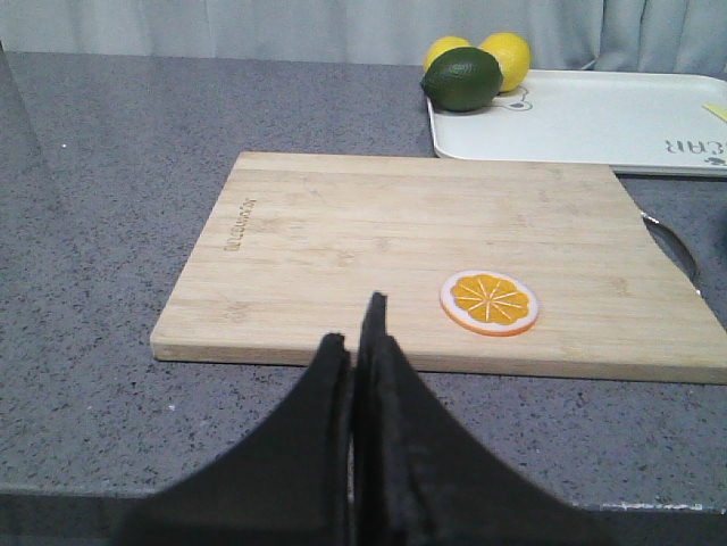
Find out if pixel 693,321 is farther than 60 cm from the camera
No.
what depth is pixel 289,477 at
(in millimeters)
About 64 mm.
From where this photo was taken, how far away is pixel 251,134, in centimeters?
About 58.1 cm.
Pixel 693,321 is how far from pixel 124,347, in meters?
About 0.337 m.
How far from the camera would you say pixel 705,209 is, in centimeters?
About 47.6 cm.
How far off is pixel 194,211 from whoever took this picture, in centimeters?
About 45.5 cm.
